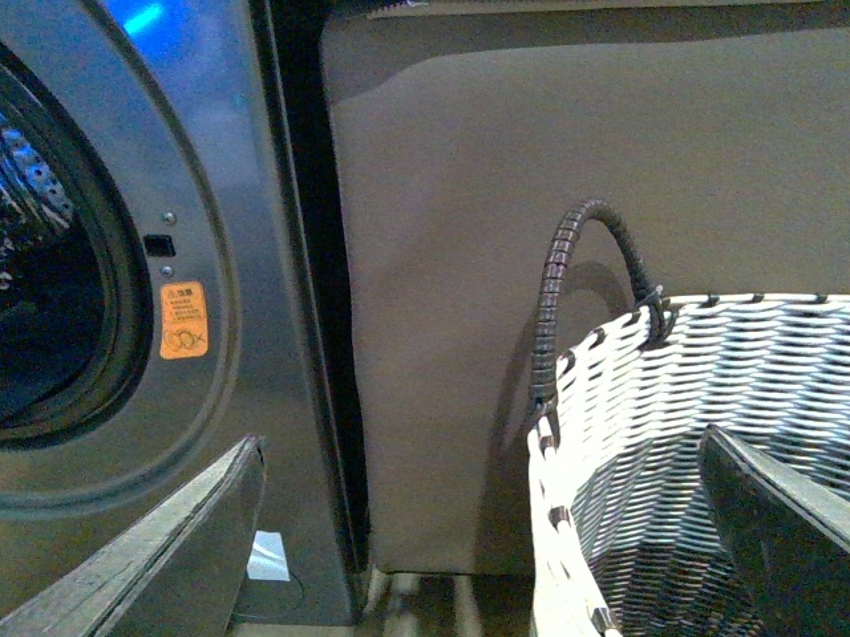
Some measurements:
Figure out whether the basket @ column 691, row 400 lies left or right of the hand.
Right.

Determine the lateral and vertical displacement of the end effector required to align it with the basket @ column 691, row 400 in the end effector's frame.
Right: 18.9 centimeters, down: 17.5 centimeters.

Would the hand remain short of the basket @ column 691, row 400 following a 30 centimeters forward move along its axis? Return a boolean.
False

